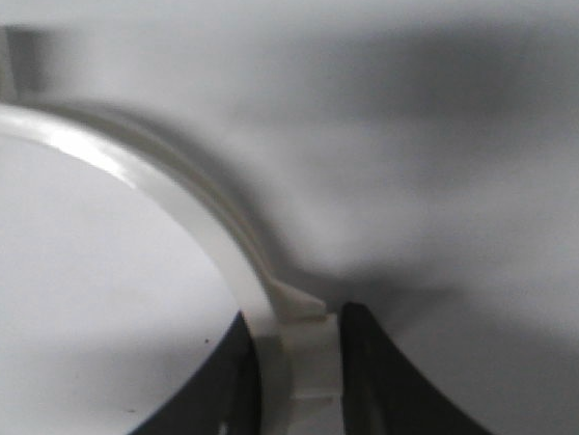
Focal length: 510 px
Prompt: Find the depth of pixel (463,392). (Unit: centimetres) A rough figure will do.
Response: 12 cm

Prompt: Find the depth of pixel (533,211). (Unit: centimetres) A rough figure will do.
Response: 11 cm

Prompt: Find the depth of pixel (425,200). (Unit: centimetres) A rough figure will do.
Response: 11 cm

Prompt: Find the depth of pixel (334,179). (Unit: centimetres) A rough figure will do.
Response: 11 cm

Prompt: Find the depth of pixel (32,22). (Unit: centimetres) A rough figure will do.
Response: 11 cm

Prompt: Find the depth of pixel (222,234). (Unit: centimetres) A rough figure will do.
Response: 10 cm

